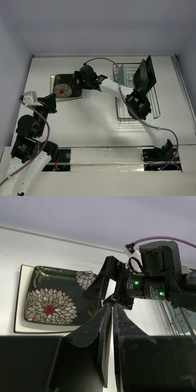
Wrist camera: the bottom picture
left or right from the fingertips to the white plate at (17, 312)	Left.
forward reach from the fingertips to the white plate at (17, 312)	13 centimeters.
